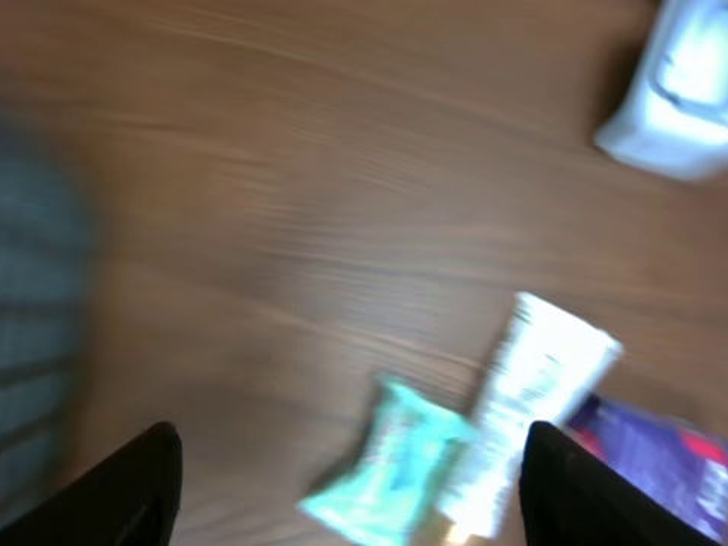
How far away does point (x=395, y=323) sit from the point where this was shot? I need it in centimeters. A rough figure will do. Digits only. 41
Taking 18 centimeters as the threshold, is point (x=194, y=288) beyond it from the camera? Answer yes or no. Yes
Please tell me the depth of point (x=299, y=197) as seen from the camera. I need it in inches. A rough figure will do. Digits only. 16
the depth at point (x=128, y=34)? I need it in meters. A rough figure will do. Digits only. 0.40
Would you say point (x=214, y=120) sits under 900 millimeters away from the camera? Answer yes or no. Yes
